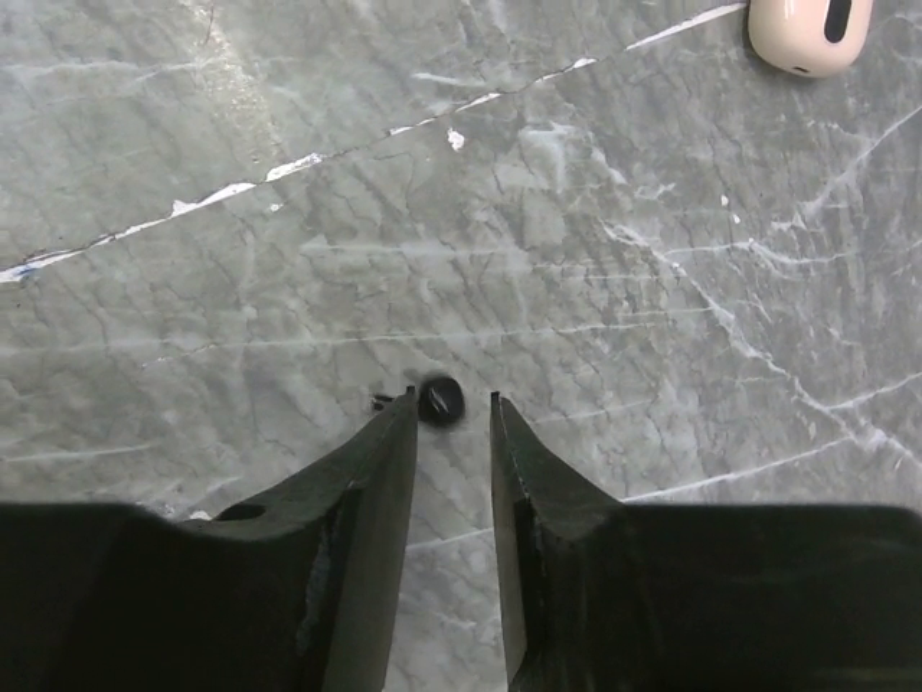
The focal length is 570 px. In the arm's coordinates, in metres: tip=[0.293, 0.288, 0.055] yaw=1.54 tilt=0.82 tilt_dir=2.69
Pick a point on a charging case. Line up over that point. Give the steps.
Charging case: pixel (808, 36)
Where the gripper would land: (403, 380)
Offset right in the picture: about 0.152 m
Offset up in the picture: about 0.123 m
Picture right, in the arm's axes = (cos(yaw), sin(yaw)) = (cos(1.54), sin(1.54)) = (0.031, 1.000)
Picture up, in the arm's axes = (-sin(yaw), cos(yaw)) = (-1.000, 0.031)
Move = offset right * picture right + offset up * picture up = 0.152 * (0.031, 1.000) + 0.123 * (-1.000, 0.031) = (-0.118, 0.156) m
Goal = tip + move = (0.293, 0.288) + (-0.118, 0.156) = (0.175, 0.444) m
Length of the move = sqrt((-0.118)^2 + 0.156^2) = 0.196 m
Already lined up (within 0.02 m)? 0.196 >= 0.02, so no
